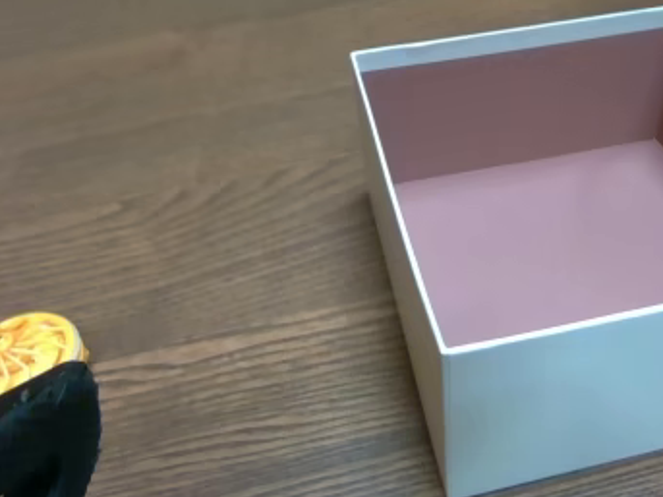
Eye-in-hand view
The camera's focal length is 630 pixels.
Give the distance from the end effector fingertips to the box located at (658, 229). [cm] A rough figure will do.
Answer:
27 centimeters.
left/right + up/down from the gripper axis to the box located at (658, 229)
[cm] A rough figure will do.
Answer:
13 centimeters right, then 10 centimeters down.
